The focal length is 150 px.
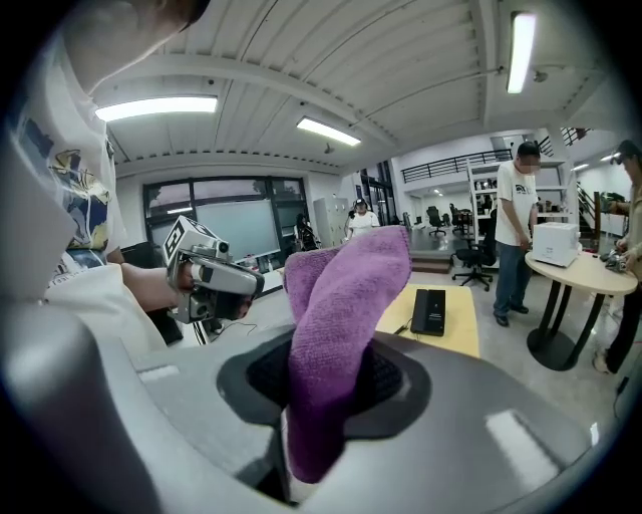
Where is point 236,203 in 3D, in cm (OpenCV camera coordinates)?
(-178.3, -104.3, 272.1)

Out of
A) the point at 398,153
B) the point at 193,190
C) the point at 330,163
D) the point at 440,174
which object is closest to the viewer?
the point at 193,190

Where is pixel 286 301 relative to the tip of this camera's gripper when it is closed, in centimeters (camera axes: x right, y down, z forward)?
(-66.0, 75.3, 242.0)

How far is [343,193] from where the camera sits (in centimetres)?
429.6

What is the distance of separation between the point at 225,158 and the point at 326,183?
2.484 metres

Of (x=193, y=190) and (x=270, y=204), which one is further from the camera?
(x=270, y=204)

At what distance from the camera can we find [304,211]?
12.274 feet

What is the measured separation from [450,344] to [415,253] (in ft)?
10.667

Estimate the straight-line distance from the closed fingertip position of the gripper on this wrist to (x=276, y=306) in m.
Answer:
2.521

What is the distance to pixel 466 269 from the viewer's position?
2.220 metres

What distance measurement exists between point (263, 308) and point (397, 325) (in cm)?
232.0

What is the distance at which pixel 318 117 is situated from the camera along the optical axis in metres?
1.821

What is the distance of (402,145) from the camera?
2.651 metres

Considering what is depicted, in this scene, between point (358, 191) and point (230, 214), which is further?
point (358, 191)

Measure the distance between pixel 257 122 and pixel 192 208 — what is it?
1.834m

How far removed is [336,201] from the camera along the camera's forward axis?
11.640 ft

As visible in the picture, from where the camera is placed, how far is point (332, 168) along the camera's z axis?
3844mm

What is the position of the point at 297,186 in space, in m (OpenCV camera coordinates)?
(-0.687, -1.724, 3.578)

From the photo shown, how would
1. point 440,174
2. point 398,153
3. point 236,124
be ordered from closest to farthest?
point 236,124 < point 398,153 < point 440,174

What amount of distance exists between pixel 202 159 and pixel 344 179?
3.665 meters

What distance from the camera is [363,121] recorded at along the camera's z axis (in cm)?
184.6

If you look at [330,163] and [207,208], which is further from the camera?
[330,163]

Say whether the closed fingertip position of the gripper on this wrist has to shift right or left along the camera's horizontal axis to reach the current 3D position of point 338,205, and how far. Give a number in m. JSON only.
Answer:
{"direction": "right", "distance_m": 0.338}

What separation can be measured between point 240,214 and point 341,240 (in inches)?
91.82

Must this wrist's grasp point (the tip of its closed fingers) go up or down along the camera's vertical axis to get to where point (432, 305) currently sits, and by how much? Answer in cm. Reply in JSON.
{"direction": "down", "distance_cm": 12.8}

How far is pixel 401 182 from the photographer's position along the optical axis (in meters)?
6.893

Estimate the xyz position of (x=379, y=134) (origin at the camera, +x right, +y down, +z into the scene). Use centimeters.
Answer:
(95.9, -212.5, 217.0)
